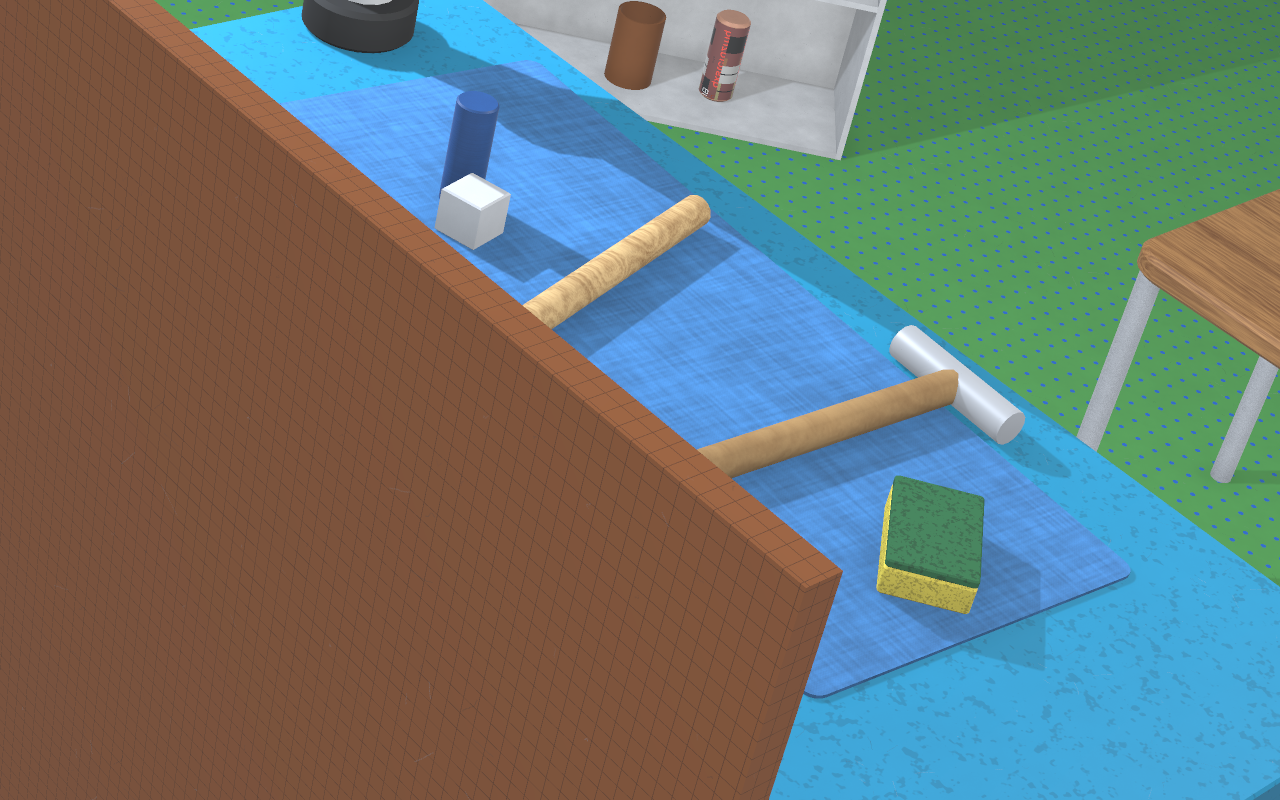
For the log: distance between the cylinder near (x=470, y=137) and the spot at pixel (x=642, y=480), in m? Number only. 0.85
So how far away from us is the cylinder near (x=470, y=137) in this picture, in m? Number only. 1.79
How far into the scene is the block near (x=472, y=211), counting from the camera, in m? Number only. 1.77
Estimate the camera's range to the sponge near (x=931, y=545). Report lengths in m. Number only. 1.56
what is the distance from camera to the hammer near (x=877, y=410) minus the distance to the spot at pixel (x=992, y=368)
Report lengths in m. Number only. -1.71
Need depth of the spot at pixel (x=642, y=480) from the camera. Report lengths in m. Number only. 0.97
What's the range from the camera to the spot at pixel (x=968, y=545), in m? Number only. 1.57
